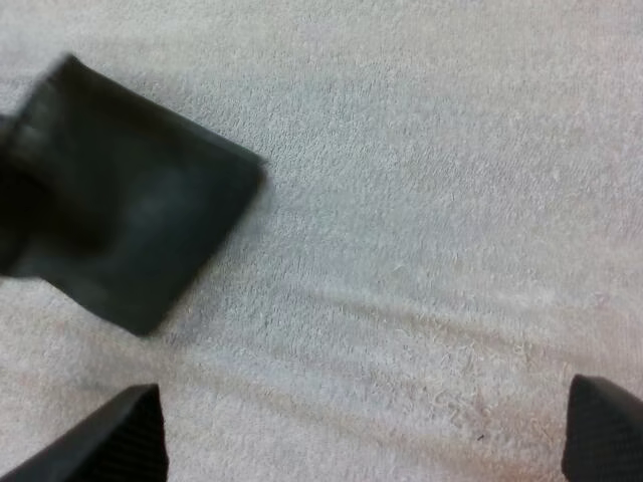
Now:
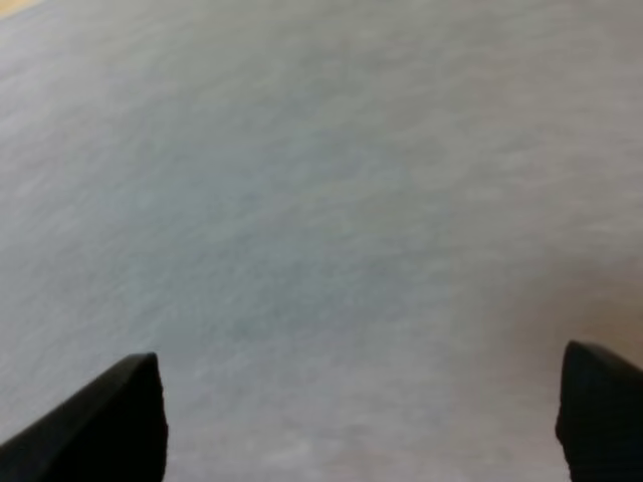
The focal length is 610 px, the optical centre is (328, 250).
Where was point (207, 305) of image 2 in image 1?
[448, 115]
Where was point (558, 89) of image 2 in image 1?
out of view
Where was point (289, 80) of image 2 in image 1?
out of view
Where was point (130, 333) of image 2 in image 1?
[362, 120]
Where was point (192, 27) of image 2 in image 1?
out of view
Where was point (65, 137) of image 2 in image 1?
out of view
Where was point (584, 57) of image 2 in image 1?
out of view
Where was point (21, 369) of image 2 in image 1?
[247, 124]
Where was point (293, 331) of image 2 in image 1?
[534, 160]
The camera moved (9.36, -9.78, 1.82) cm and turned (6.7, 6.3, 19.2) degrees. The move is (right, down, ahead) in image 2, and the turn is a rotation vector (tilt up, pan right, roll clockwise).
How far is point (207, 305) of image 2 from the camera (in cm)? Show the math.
Same point in image 1: (448, 115)
Lens distortion: small
Corrected for the turn = (448, 115) rotated by (-6.7, -6.3, -19.2) degrees = (341, 168)
Parallax in y = 168 - 305 = -137 px
Pixels from centre = 168 - 250 = -82 px
Depth = (focal length * move down - pixels from centre * move ahead) / parallax = (610 * (-9.78) - (-82) * 1.82) / (-137) = (-5965.8 - (-149.24)) / (-137) = -5816.56 / (-137) = 42.5 cm
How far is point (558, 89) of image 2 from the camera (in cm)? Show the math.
Same point in image 1: out of view, so can't triangulate
Estimated depth ~ 39.4 cm
